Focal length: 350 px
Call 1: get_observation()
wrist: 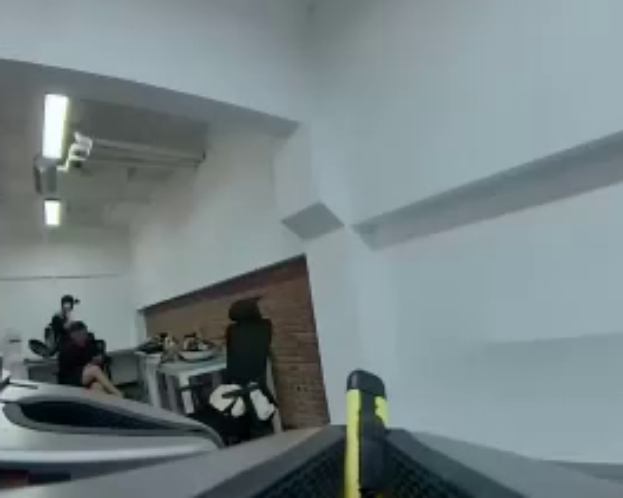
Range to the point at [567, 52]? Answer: 1.04 metres
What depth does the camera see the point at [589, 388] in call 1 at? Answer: 1.10 metres
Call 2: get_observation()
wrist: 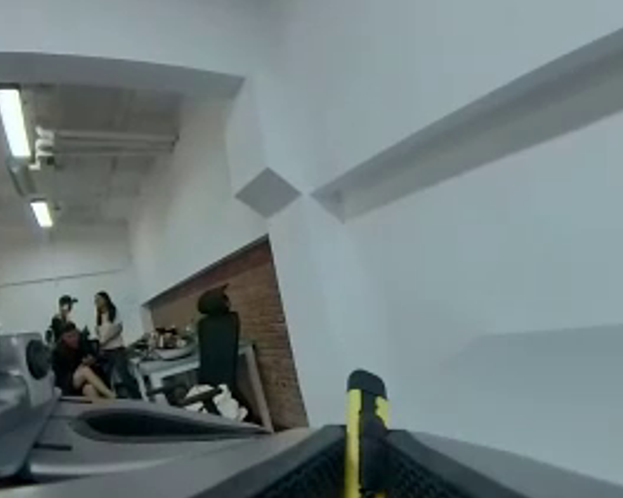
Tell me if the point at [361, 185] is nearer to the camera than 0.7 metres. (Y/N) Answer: N
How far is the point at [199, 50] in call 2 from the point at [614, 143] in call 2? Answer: 1.74 metres
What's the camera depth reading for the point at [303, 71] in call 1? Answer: 2.15 metres
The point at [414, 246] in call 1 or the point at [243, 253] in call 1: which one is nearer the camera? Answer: the point at [414, 246] in call 1
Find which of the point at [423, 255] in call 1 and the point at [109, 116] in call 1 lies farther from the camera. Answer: the point at [109, 116] in call 1
